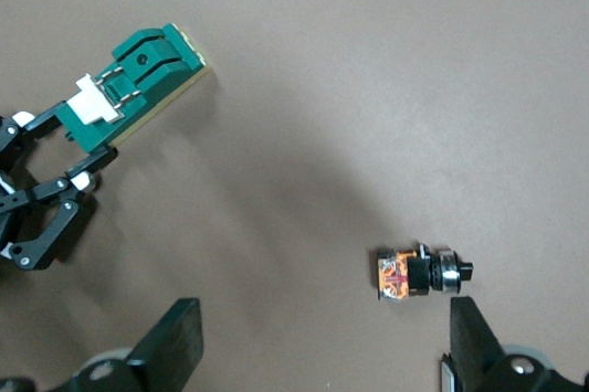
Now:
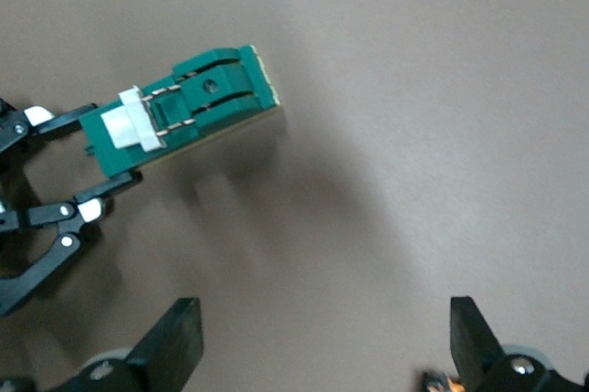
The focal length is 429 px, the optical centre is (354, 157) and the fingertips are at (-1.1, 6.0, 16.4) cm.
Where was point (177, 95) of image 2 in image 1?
[123, 75]
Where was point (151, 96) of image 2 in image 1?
[102, 79]
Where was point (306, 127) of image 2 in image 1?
[235, 80]
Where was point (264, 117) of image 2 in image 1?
[199, 79]
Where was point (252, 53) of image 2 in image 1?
[174, 29]
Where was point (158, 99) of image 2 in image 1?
[109, 82]
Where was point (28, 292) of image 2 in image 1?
[48, 247]
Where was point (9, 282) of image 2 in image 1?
[31, 242]
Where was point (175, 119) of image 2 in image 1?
[124, 93]
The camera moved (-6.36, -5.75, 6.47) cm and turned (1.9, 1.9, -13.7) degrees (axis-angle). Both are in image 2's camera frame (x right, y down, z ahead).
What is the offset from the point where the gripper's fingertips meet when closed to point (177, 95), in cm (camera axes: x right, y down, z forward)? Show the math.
Match in image 1: (123, 75)
Lens distortion: small
With the camera's turn undone = (123, 75) rotated by (-1.9, -1.9, 13.7) degrees = (131, 34)
Shift in y = 34 - 95 = -61 px
Pixels from centre = 34 - 157 = -123 px
Depth = (focal length * move down - pixels from centre * move ahead) / shift = (429 * (-5.75) - (-123) * 6.47) / (-61) = (-2466.75 - (-795.81)) / (-61) = -1670.94 / (-61) = 27.4 cm
Right of the camera = (x - centre x) * depth / focal length = (177 - 354) * 27.4 / 429 = -11.3 cm
Down from the camera = (y - centre y) * depth / focal length = (95 - 157) * 27.4 / 429 = -4.0 cm
From the fingertips = (right, down, depth) - fingertips = (-11.3, -4.0, 27.4) - (-1.1, 6.0, 16.4) = (-10.2, -10.0, 11.0) cm
Would the fingertips close on that exact spot? no
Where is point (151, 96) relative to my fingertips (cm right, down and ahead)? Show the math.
Match in image 1: (102, 79)
Lens distortion: small
With the camera's turn undone = (102, 79) rotated by (-1.9, -1.9, 13.7) degrees = (109, 32)
Shift in y = 32 - 96 = -64 px
Pixels from centre = 32 - 157 = -125 px
Depth = (focal length * move down - pixels from centre * move ahead) / shift = (429 * (-5.75) - (-125) * 6.47) / (-64) = (-2466.75 - (-808.75)) / (-64) = -1658 / (-64) = 25.9 cm
Right of the camera = (x - centre x) * depth / focal length = (151 - 354) * 25.9 / 429 = -12.3 cm
Down from the camera = (y - centre y) * depth / focal length = (96 - 157) * 25.9 / 429 = -3.7 cm
From the fingertips = (right, down, depth) - fingertips = (-12.3, -3.7, 25.9) - (-1.1, 6.0, 16.4) = (-11.2, -9.7, 9.5) cm
Would the fingertips close on that exact spot? no
